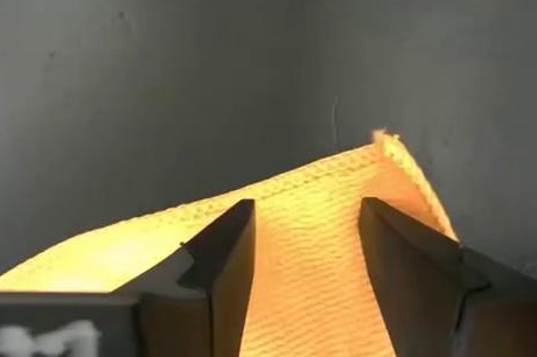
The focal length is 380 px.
> tool tip to the cloth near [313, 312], in tool frame
Give it in m. Answer in JSON. Positive means right and up and forward.
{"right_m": 0.001, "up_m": -0.023, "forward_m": -0.015}
